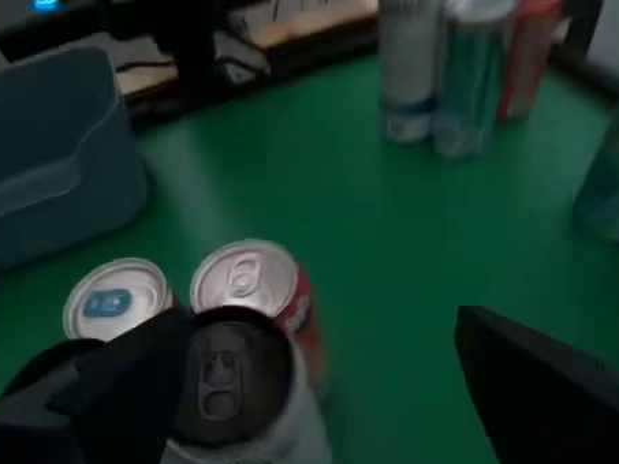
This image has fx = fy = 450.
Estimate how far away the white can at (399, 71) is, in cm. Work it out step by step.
True size ≈ 4.9 cm
Edge pixels: (380, 71), (436, 71)
Apparent size = 436 - 380 = 56 px
Distance from the camera = focal length · true size / apparent size = 450 · 4.9 / 56 = 39.4 cm
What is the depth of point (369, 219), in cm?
39.8
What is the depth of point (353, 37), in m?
0.595
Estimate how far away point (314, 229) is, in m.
0.403
